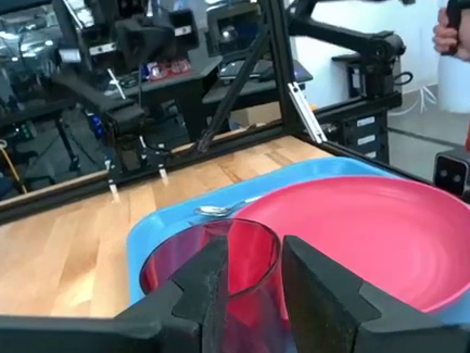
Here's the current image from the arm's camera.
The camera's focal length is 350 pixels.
From the viewpoint of this photo, the spoon is 52.7 centimetres away.
To line up with the spoon, the gripper must shift left.
